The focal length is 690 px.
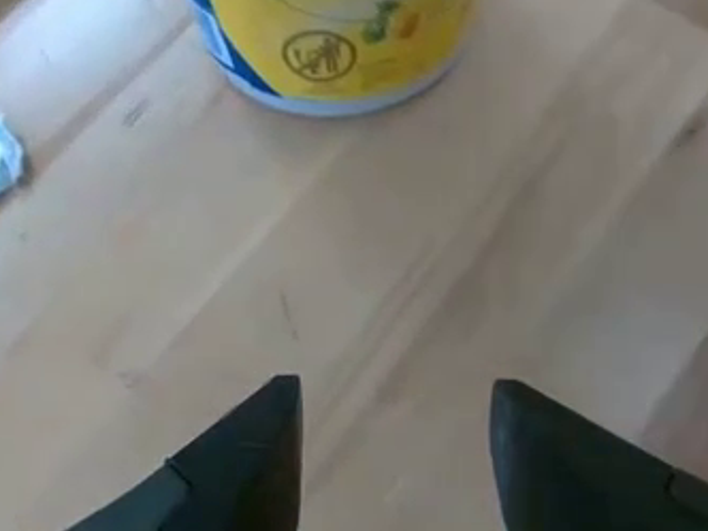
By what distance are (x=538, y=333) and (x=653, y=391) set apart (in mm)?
38

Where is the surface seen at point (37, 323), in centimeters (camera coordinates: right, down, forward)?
(-11.0, 2.0, 23.8)

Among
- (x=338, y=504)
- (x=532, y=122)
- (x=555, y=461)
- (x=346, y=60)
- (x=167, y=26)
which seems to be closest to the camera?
(x=555, y=461)

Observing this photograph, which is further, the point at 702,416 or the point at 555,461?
the point at 702,416

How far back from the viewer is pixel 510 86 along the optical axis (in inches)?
10.17

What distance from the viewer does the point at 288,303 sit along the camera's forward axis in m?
0.232

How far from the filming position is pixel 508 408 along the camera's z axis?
0.098 meters

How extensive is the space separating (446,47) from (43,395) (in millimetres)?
181

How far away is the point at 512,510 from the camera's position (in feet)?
0.306

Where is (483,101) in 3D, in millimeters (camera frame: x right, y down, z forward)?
(47, -60, 257)

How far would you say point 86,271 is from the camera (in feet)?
0.799

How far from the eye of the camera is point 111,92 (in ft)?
0.898

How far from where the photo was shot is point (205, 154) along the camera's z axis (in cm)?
25.9

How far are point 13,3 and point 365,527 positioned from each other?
0.260 m

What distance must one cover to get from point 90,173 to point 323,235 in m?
0.093

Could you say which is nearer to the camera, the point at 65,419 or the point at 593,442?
the point at 593,442

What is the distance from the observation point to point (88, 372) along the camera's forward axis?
9.01 inches

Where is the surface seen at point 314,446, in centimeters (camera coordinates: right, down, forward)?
(-1.2, 5.6, 21.3)

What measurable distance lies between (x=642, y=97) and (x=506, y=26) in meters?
0.058

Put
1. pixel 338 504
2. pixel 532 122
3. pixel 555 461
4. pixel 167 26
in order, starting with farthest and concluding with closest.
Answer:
pixel 167 26
pixel 532 122
pixel 338 504
pixel 555 461

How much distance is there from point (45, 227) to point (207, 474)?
0.209 m

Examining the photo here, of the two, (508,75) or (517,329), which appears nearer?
(517,329)

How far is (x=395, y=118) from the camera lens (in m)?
0.257
